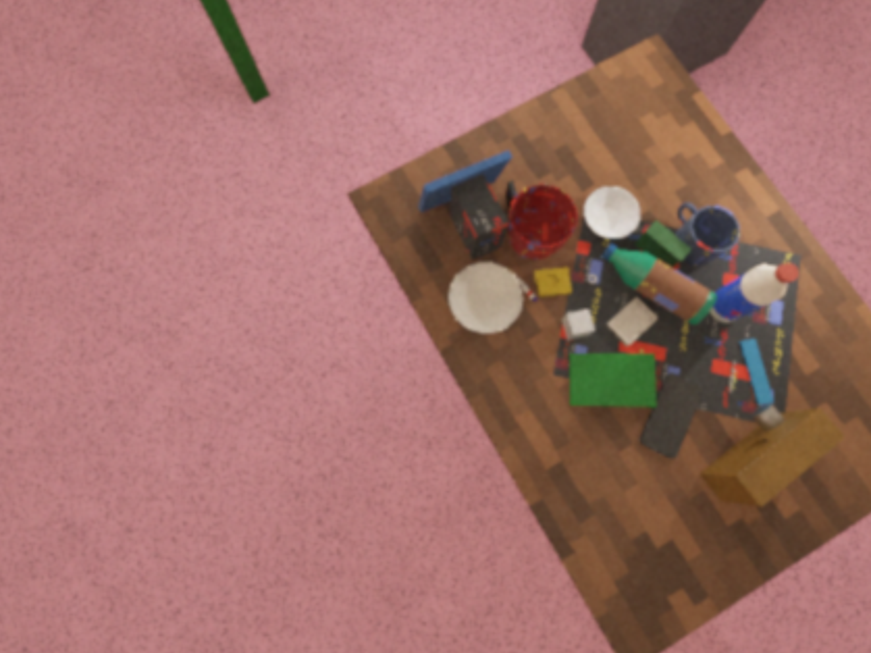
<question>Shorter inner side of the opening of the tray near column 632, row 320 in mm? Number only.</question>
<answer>46</answer>
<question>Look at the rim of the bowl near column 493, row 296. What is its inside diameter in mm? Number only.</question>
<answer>132</answer>
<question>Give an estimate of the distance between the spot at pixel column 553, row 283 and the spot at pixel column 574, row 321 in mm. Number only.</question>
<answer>92</answer>
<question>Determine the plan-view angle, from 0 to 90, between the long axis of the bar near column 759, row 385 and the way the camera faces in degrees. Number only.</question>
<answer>9</answer>
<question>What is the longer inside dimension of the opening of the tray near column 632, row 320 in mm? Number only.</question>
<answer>69</answer>
